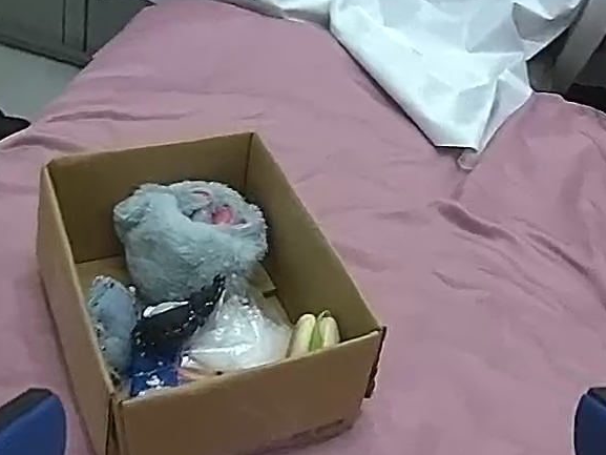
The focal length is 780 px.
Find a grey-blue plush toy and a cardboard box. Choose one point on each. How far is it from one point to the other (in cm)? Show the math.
Grey-blue plush toy: pixel (182, 234), depth ~ 48.8 cm
Cardboard box: pixel (170, 434), depth ~ 39.0 cm
Offset across the image ~ 10.1 cm
Depth offset = 48.8 - 39.0 = 9.8 cm
Straight-line distance = sqrt(offset across the image**2 + depth offset**2) = sqrt(10.1**2 + 9.8**2) = 14.1 cm
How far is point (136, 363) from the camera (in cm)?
44.4
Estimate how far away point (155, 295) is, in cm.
50.0
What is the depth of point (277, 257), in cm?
54.0
